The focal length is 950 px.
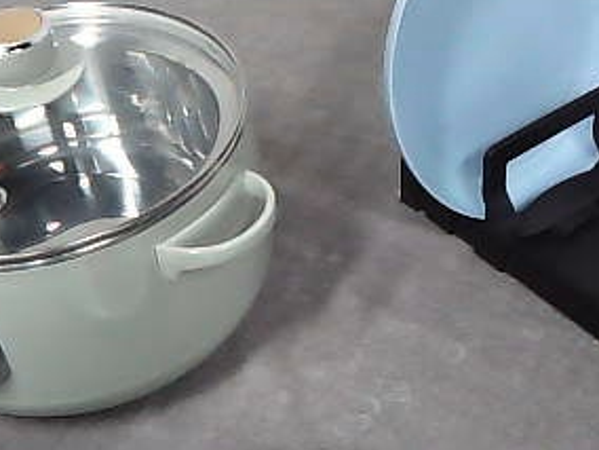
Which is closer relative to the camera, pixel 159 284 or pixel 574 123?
pixel 159 284

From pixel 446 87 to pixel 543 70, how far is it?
7.4 centimetres

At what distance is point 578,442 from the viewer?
0.513 meters

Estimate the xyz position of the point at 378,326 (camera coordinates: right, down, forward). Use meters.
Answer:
(0.048, 0.062, 0.581)

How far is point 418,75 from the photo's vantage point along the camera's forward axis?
578 mm

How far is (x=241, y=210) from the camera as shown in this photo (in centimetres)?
50.5

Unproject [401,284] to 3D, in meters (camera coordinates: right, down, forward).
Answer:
(0.064, 0.037, 0.607)

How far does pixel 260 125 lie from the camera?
0.743m

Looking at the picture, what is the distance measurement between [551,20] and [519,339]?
0.673 feet

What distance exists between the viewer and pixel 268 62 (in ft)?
2.645

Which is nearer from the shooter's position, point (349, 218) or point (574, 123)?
point (574, 123)

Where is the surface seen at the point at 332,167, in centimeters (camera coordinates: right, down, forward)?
(2.3, -4.1, 69.8)

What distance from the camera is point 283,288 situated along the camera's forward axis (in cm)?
61.1

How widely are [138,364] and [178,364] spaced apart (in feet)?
0.091

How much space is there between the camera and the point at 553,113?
1.963ft

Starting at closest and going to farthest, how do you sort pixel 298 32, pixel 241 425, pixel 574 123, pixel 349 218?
pixel 241 425 → pixel 574 123 → pixel 349 218 → pixel 298 32

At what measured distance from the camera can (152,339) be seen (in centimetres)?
49.9

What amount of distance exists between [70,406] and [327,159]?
0.284 meters

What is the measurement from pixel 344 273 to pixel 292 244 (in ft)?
0.150

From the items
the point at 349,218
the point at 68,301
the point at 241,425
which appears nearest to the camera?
the point at 68,301

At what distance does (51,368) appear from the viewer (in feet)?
1.596

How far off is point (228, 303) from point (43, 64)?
16.2 centimetres

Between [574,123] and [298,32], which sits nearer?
[574,123]
